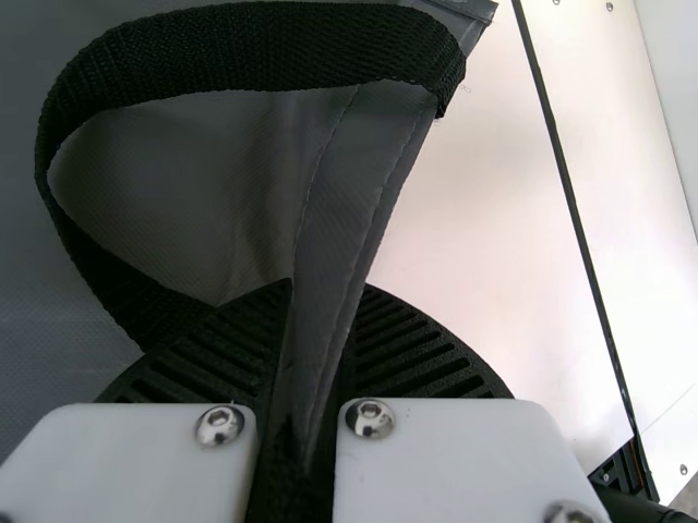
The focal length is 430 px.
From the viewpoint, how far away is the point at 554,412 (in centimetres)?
46.4

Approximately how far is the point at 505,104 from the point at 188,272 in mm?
410

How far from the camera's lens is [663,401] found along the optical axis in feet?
1.90

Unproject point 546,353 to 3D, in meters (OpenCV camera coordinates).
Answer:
(0.219, 0.109, 0.468)

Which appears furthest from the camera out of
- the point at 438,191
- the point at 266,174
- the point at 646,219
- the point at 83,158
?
the point at 646,219

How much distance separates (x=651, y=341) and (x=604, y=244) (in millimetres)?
161

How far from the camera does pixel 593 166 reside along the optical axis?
560mm

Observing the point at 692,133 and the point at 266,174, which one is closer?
the point at 266,174

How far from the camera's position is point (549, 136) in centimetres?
52.1

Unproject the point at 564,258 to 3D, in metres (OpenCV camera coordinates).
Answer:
(0.256, 0.005, 0.503)

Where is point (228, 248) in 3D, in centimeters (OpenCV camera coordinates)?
(-7.2, -0.3, 25.3)

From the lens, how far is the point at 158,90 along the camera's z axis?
199 millimetres

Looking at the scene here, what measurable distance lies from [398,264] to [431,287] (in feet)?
0.14

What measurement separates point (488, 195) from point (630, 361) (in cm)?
31.5

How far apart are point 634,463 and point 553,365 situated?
201 millimetres

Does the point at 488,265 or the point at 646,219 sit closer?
the point at 488,265

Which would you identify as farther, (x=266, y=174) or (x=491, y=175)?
(x=491, y=175)

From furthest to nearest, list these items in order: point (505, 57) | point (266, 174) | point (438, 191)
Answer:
point (505, 57)
point (438, 191)
point (266, 174)

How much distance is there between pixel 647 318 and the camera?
22.86 inches

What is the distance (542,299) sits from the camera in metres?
0.47

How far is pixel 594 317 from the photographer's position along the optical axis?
51.9cm

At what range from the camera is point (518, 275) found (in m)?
0.46

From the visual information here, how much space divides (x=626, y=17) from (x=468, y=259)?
0.54 m
